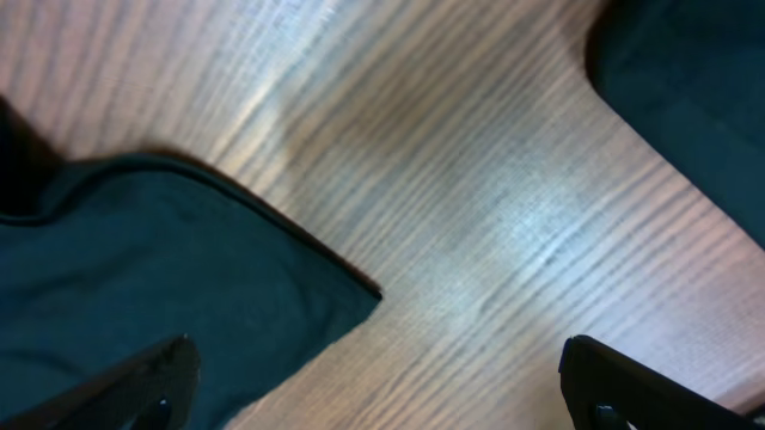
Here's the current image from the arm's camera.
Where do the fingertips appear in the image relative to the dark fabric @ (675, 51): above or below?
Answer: The fingertips appear below the dark fabric @ (675, 51) in the image.
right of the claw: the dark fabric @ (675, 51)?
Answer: yes
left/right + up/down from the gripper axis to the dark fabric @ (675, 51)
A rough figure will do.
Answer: Move the gripper 12 cm to the right and 7 cm up.
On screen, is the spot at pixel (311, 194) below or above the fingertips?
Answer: The spot at pixel (311, 194) appears above the fingertips in the 2D image.
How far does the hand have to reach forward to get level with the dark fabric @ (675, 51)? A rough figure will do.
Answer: Close to 10 cm.
